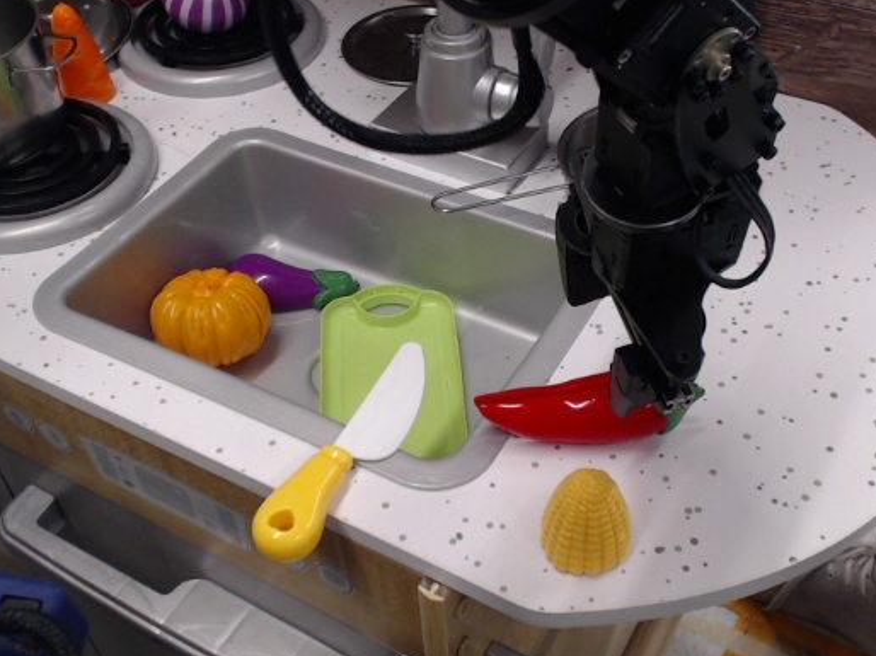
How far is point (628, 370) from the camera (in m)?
0.36
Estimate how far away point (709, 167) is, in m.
0.30
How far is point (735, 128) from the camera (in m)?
0.29
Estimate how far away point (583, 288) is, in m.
0.43
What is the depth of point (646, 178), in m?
0.30
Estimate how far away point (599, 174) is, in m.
0.33
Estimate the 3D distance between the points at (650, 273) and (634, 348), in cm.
3.0
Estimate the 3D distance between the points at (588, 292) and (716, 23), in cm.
18.9
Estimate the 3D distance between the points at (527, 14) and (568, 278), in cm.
21.6
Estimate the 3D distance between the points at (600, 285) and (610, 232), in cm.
8.9
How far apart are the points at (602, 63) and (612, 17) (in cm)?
1.2
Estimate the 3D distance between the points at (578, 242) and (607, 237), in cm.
4.7
